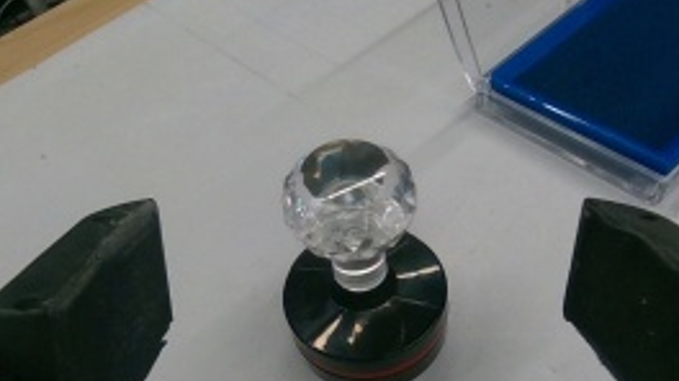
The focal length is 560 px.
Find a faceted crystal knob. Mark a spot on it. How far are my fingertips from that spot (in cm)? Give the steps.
Where the fingertips would meet: pixel (365, 247), depth ≈ 10.8 cm
Faceted crystal knob: pixel (348, 186), depth ≈ 13.7 cm
Ahead = object depth − fingertip depth = 13.7 − 10.8 = 2.9 cm
Right of the fingertips ≈ -0.3 cm
Down from the fingertips ≈ -1.6 cm
Straight-line distance = √(ahead² + right² + down²) = √(2.9² + (-0.3)² + (-1.6)²) = 3.3 cm
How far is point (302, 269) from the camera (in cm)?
18.3
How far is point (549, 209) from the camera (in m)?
0.212
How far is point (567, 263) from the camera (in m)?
0.198
